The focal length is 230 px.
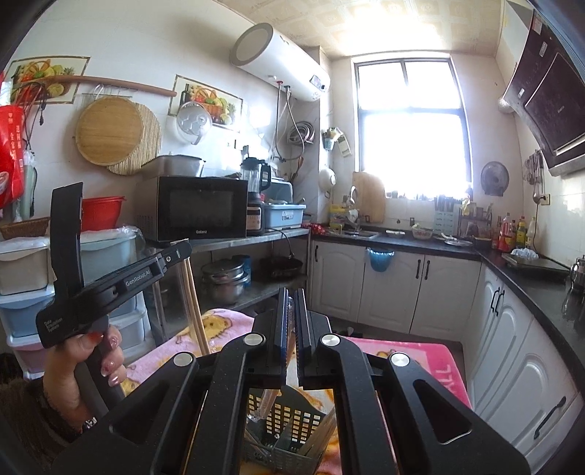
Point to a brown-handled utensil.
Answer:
(268, 397)

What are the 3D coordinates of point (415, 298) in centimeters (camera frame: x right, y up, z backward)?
(83.8, -39.0, -130.1)

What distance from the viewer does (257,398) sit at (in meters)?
0.272

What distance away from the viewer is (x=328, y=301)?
5.548 feet

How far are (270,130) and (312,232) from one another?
932 mm

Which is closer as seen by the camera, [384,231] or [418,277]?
[418,277]

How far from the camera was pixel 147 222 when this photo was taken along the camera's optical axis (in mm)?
823

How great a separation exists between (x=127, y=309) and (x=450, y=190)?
7.795 ft

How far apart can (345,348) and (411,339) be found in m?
1.662

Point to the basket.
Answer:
(292,424)

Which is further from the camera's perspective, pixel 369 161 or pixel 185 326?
pixel 369 161

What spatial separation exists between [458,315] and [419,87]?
2.119 m

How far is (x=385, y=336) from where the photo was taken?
1.452 meters

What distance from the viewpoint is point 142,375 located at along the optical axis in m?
0.382

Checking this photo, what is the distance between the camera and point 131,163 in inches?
34.37

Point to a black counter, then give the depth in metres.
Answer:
(402, 245), 1.330 metres

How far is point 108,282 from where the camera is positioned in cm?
11.5

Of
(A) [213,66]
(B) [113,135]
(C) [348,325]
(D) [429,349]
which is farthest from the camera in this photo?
(C) [348,325]

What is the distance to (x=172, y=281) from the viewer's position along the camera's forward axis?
43.80 inches

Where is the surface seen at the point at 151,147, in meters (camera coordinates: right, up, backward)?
(-0.733, 0.495, -0.950)
